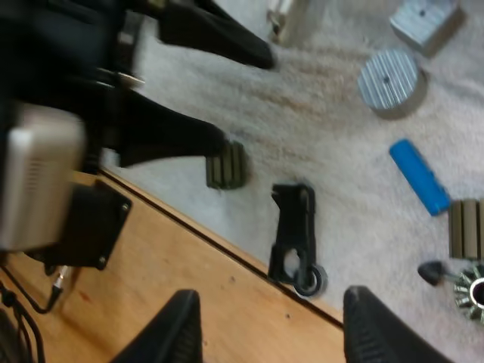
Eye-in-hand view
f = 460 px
will need to grip the blue cylinder, how wide is it
The physical width of the blue cylinder comes out to 1.9 cm.
Camera distance of the square block near (424, 23)?
From the lens, the square block near (424, 23) is about 36.9 cm away.
How long would the blue cylinder be if I held it up to a ruler?
Lengthwise, the blue cylinder comes in at around 6.7 cm.
